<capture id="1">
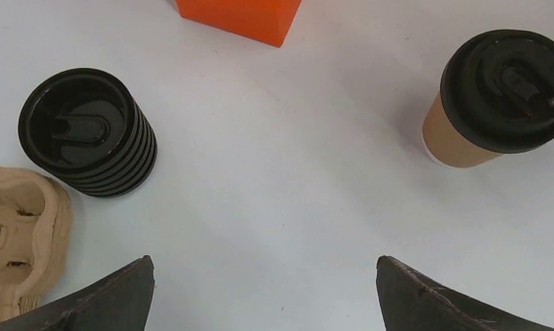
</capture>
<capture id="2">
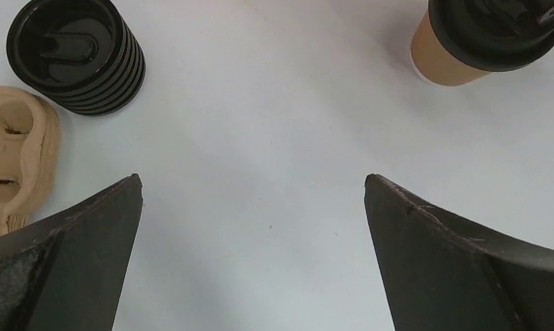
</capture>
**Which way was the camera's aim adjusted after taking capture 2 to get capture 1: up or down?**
Up

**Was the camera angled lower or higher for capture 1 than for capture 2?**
Higher

